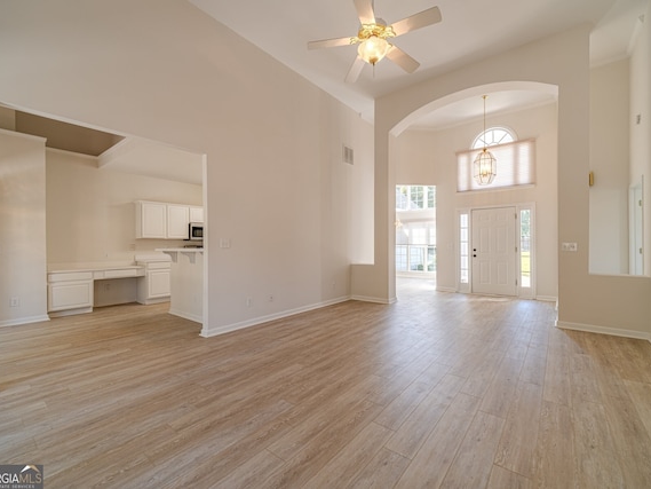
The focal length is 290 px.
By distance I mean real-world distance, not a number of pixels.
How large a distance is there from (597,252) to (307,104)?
19.6 feet

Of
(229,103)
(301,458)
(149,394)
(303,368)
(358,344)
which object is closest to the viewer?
(301,458)

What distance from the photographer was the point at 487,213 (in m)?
6.65

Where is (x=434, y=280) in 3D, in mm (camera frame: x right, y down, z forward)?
(3785, 1233, 9787)

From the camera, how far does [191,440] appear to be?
1781 mm

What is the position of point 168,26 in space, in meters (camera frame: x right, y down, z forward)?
(-1.84, -2.57, 3.46)

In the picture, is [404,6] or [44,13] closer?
[44,13]

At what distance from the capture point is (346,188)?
20.8 feet

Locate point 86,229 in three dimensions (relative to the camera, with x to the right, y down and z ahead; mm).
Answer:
(-4778, -297, 5933)

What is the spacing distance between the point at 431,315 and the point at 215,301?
11.1 ft

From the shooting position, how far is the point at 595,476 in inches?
54.5

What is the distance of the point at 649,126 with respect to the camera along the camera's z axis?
3.43 m

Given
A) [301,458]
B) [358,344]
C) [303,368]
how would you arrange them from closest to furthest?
[301,458]
[303,368]
[358,344]

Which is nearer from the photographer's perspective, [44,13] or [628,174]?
[44,13]

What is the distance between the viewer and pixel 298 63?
15.8ft

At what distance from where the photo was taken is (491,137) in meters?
6.72

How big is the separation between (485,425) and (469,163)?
21.4 ft

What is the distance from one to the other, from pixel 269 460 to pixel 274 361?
1389 mm

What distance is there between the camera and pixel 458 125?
7.11 meters

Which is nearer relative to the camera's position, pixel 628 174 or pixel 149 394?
pixel 149 394

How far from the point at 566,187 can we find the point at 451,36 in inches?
105

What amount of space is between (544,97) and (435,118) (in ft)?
7.09

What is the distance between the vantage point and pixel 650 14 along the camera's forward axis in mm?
3358
